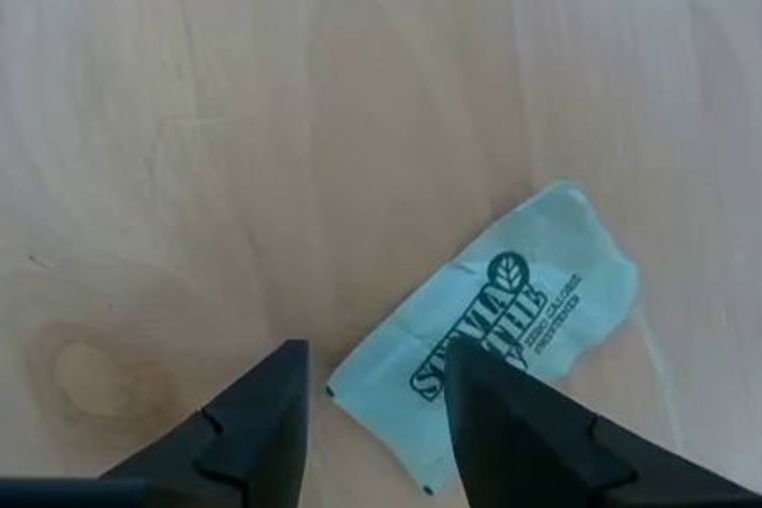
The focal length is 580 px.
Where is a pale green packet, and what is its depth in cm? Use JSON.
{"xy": [533, 293], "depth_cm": 11.7}
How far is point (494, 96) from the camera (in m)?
0.115
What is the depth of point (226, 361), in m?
0.115
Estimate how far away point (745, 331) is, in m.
0.131
